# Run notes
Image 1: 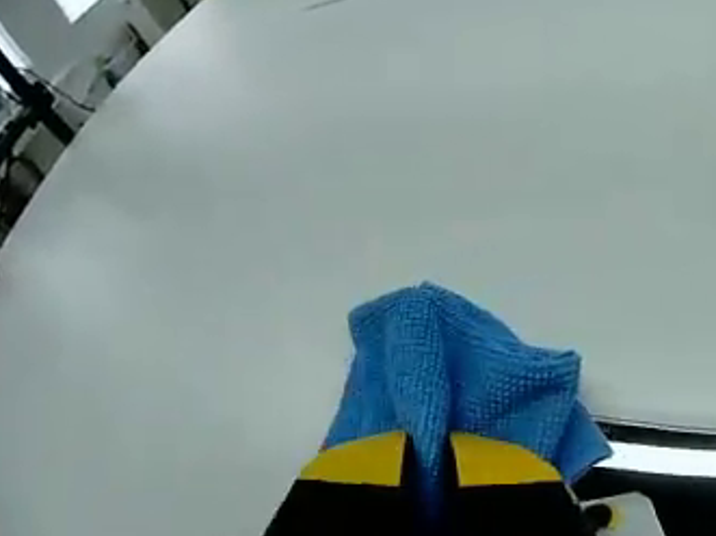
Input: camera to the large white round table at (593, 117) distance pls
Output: 18.2 centimeters
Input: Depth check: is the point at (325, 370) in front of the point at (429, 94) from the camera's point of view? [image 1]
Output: yes
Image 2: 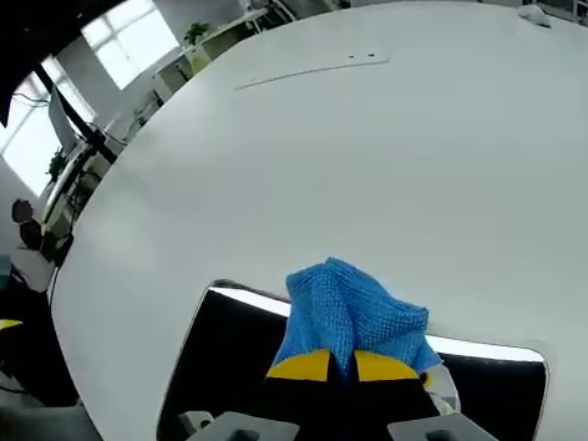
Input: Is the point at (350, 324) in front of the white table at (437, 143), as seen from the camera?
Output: yes
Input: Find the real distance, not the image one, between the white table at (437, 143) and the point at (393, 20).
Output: 50.7 centimeters
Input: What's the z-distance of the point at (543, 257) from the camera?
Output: 10.4 centimeters
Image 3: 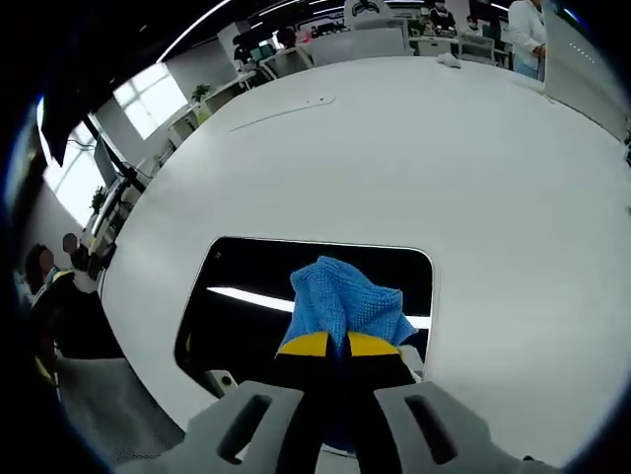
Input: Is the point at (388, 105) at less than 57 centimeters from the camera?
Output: yes
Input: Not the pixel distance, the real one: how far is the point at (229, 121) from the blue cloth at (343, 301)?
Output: 69.5 centimeters
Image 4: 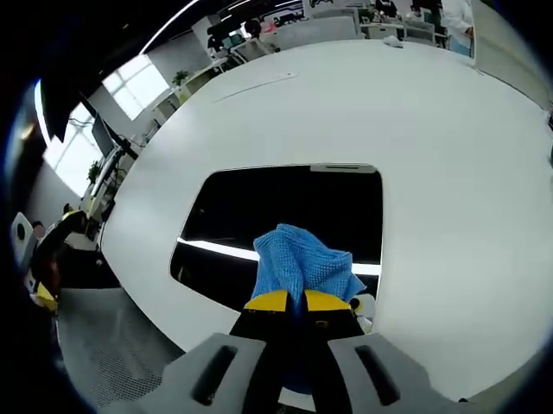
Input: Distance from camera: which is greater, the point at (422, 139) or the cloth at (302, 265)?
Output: the point at (422, 139)
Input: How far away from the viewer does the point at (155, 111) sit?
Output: 310.2 centimeters
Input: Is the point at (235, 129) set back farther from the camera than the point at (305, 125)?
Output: yes
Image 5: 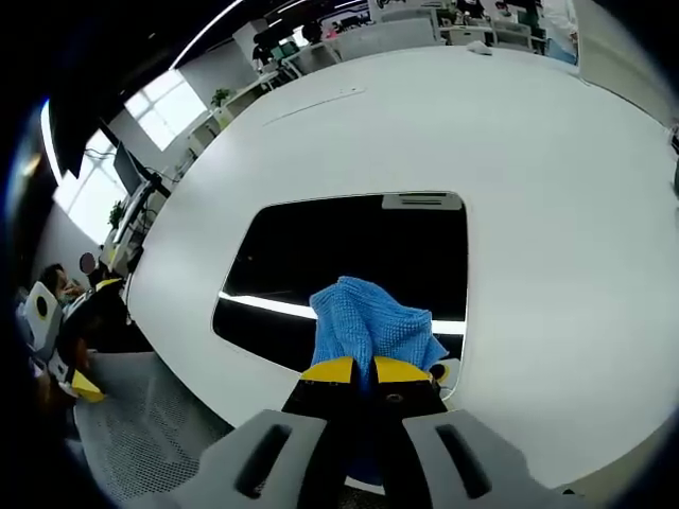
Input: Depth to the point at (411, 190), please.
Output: 19.3 centimeters
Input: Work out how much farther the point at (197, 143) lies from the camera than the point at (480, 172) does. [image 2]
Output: 22.3 centimeters
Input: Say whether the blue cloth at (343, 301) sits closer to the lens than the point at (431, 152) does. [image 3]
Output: yes
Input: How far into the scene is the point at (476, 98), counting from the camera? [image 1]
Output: 22.4 centimeters
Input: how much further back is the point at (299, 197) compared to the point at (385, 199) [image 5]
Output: 5.6 centimeters
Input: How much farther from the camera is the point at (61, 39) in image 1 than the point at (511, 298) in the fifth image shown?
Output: 329.9 centimeters
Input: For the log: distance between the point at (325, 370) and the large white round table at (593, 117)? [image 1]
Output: 16.4 centimeters
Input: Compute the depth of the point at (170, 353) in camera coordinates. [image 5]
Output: 20.8 centimeters
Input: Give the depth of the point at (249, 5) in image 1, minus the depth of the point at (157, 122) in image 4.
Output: -282.9 centimeters
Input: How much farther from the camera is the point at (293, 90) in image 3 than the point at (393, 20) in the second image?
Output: 7.4 centimeters
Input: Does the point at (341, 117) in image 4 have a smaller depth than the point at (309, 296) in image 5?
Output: no
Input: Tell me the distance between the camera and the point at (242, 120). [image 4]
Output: 32.5 centimeters
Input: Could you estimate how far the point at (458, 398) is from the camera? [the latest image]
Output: 10.3 centimeters
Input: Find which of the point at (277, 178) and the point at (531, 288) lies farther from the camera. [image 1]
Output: the point at (277, 178)
